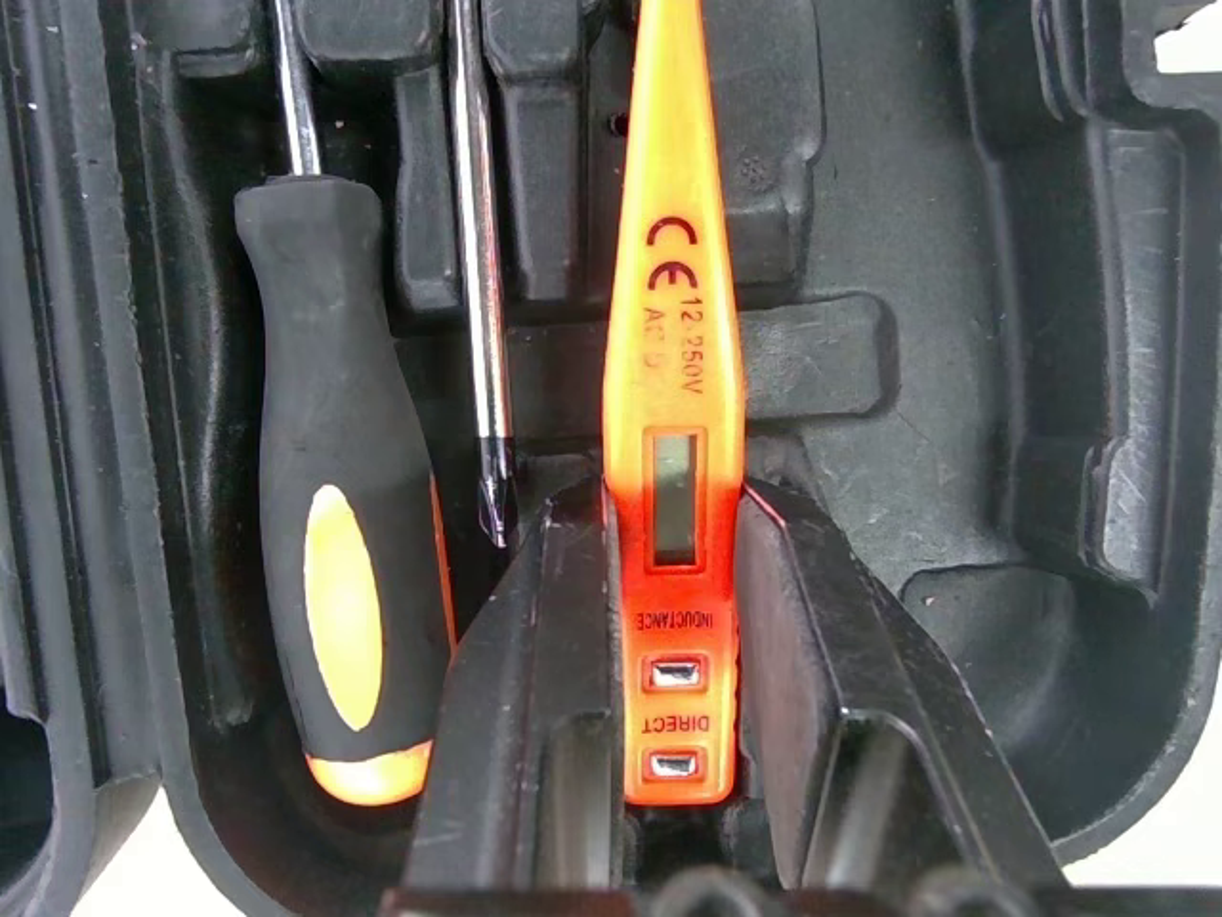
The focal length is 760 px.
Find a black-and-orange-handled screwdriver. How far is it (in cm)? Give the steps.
Location: (344, 554)
Endpoints: (263, 410), (407, 393)
Span in pixels = √((407 - 263)² + (410 - 393)²) = 145 px
Physical span ≈ 1.8 cm
Distance = focal length × physical span / span in pixels = 760 × 1.8 / 145 = 9.4 cm
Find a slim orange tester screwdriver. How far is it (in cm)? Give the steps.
Location: (667, 383)
Endpoints: (602, 403), (745, 403)
Span in pixels = 745 - 602 = 143 px
Physical span ≈ 1.7 cm
Distance = focal length × physical span / span in pixels = 760 × 1.7 / 143 = 9.0 cm
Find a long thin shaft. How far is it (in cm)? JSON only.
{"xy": [480, 247], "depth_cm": 9.8}
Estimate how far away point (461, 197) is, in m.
0.098
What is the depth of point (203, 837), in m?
0.096
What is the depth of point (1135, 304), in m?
0.099
